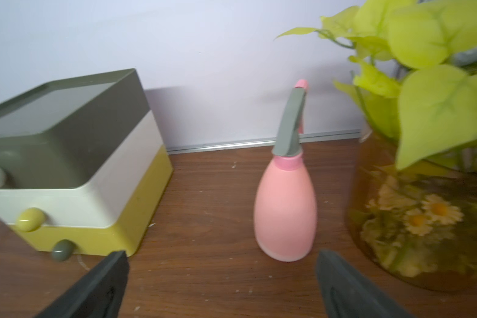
Operator: What is the Euclidean distance from the gripper fingertips to the grey nozzle?
Robot: Approximately 146 mm.
